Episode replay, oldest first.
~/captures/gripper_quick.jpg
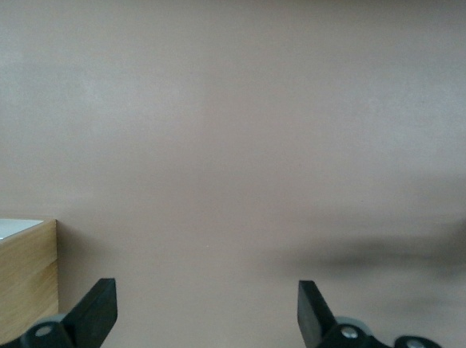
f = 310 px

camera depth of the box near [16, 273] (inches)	17.6
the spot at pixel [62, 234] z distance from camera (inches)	21.6
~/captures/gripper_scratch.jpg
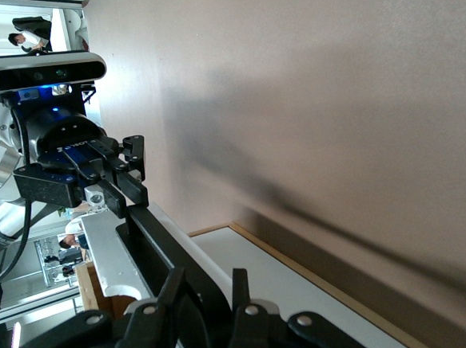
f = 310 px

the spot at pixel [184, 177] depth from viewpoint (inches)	21.9
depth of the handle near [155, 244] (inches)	7.8
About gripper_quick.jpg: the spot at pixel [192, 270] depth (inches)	21.9
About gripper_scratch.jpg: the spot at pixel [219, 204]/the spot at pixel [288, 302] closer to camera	spot at pixel [288, 302]
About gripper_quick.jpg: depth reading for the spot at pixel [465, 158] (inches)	20.9
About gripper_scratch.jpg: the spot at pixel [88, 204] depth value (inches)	10.1
